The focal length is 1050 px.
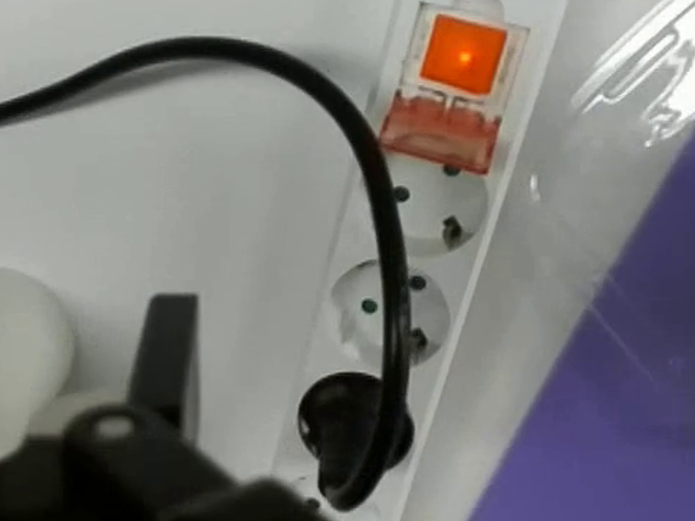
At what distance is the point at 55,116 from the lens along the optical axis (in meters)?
0.385

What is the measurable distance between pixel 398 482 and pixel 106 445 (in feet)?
0.891

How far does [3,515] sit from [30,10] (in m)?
0.298

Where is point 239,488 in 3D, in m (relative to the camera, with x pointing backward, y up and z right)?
(-0.100, -0.022, -0.010)

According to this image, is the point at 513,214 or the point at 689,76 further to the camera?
the point at 513,214

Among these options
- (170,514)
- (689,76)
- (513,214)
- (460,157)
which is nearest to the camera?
(170,514)

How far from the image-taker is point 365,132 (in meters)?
0.291

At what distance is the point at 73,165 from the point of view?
39.1 centimetres

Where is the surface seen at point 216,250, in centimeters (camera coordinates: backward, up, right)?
(-39.4, 0.4, -5.0)

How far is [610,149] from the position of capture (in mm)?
357

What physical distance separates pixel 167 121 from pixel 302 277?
0.250ft

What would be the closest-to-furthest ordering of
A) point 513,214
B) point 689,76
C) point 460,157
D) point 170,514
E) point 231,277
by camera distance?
1. point 170,514
2. point 460,157
3. point 689,76
4. point 513,214
5. point 231,277

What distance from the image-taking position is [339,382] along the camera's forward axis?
36.3 centimetres

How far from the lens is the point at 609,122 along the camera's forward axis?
0.355m

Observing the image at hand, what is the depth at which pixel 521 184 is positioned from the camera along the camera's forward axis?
367mm

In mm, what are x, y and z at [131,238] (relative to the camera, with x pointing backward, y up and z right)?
(-398, 8, -83)

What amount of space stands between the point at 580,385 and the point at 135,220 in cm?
17.5

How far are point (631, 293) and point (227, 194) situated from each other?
146 millimetres

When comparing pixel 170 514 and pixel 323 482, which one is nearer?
pixel 170 514

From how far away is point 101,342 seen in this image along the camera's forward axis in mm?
416

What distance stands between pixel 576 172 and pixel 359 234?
0.252 feet

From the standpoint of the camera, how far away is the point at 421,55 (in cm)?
31.7

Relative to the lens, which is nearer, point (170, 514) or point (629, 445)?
point (170, 514)
